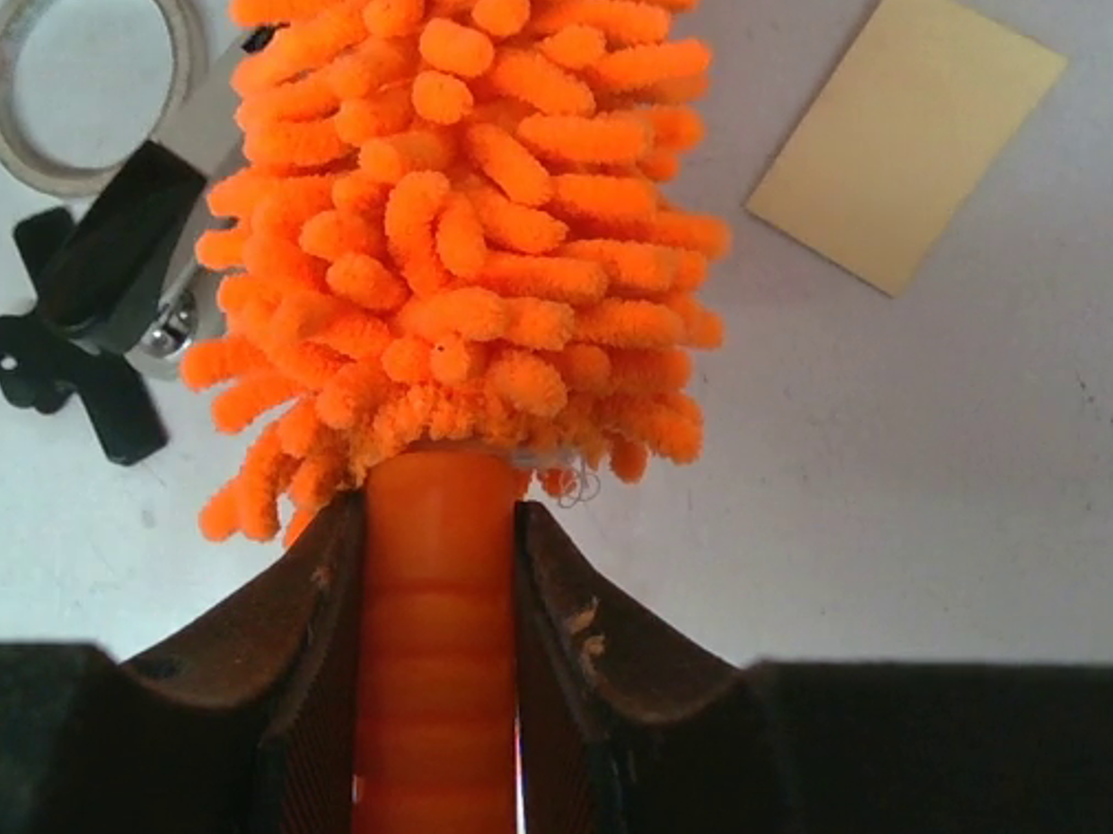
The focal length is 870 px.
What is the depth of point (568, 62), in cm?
14.1
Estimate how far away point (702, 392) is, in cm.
26.7
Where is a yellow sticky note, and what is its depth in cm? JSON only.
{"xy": [938, 84], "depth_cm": 24.6}
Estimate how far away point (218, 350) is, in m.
0.14
